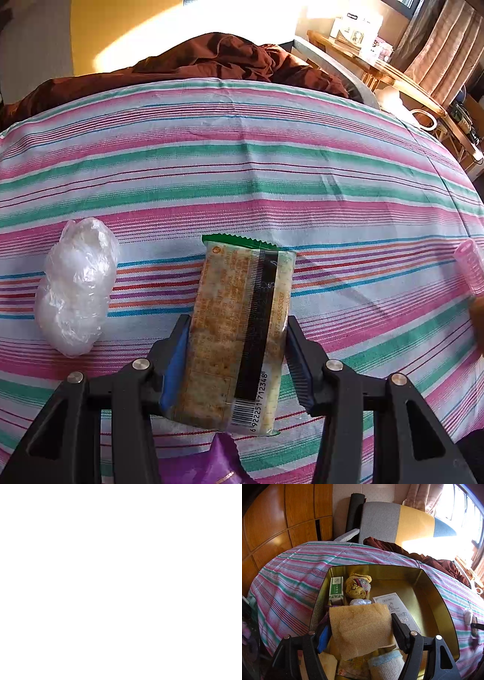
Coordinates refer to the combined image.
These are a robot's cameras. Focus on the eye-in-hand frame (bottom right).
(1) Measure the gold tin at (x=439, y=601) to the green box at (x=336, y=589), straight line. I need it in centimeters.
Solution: 25.6 centimeters
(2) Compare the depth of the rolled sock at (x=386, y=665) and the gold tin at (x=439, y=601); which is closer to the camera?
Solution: the rolled sock
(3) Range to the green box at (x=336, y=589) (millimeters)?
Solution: 205 millimeters
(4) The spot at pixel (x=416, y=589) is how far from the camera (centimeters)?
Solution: 25.3 centimeters
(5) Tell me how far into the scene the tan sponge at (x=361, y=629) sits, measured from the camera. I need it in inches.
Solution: 3.3 inches
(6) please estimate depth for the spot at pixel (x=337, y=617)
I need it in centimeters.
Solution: 9.0 centimeters
